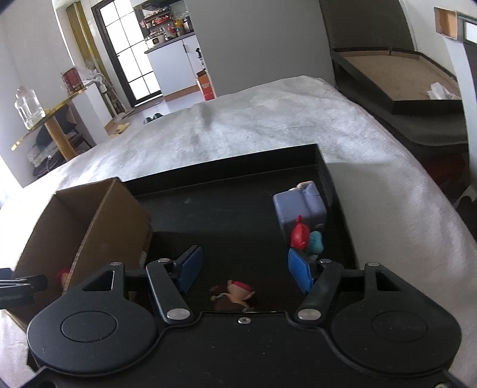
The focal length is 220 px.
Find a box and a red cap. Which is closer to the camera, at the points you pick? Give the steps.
Box: at (65, 236), depth ≈ 24.5 cm
Red cap: at (237, 283), depth ≈ 17.5 cm
Compare the depths: 17.5 < 24.5
Closer to the camera: red cap
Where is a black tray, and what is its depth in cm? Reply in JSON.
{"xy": [217, 205], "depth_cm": 27.8}
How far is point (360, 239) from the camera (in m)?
0.193
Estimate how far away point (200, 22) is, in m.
1.062
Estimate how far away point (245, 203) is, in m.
0.268
